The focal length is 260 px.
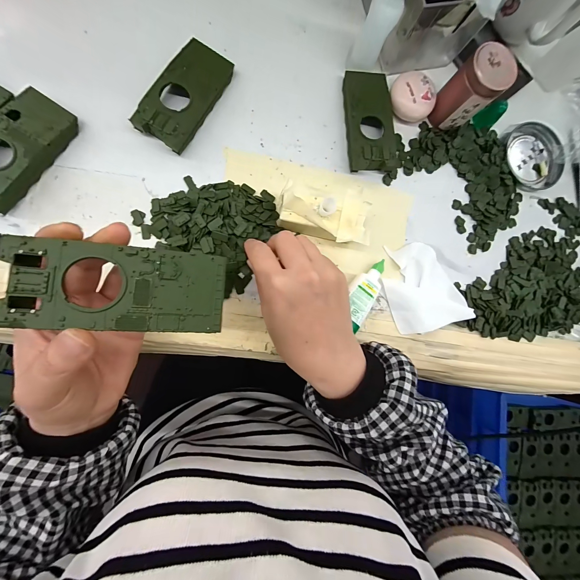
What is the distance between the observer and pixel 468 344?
0.935 ft

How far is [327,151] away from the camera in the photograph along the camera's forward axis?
0.277 m

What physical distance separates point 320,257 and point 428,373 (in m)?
0.193

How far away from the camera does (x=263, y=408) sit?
357 millimetres

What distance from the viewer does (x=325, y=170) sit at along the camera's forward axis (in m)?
0.276

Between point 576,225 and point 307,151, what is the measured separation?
1.128 ft

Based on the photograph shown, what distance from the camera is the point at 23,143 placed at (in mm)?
219

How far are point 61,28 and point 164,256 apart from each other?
288mm

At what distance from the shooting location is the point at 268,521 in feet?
0.572

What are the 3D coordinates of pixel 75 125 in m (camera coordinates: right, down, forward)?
(-0.192, -0.147, 0.234)

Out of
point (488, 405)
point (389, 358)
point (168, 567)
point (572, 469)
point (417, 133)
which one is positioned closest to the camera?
point (168, 567)

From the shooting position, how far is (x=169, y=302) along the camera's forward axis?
145 millimetres

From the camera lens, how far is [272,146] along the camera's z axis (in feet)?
0.879

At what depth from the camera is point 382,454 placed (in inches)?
8.76

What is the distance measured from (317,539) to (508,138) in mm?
438

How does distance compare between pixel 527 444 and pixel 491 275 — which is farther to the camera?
pixel 527 444

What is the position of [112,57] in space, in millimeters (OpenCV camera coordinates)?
(-170, -223, 252)

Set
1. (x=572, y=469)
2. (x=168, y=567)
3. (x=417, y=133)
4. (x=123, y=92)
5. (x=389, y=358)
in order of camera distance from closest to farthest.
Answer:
(x=168, y=567)
(x=389, y=358)
(x=123, y=92)
(x=417, y=133)
(x=572, y=469)

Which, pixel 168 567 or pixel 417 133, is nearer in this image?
pixel 168 567

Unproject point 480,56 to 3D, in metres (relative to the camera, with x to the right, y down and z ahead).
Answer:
(0.172, -0.211, 0.237)

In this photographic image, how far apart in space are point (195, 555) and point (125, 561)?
0.125ft

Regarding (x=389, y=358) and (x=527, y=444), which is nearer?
(x=389, y=358)

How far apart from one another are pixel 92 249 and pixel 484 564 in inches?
12.93
